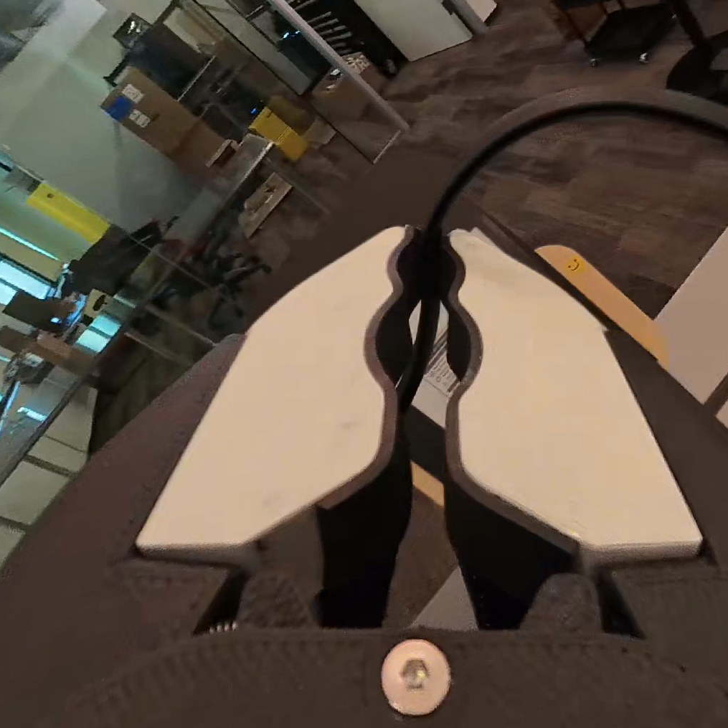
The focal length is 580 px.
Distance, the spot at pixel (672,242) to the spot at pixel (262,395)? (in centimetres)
206.8 cm

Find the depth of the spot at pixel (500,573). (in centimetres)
7.6 cm

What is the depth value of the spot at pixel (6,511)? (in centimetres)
426.6 cm

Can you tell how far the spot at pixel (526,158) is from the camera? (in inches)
106.2 in

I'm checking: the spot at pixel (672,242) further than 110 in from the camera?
No

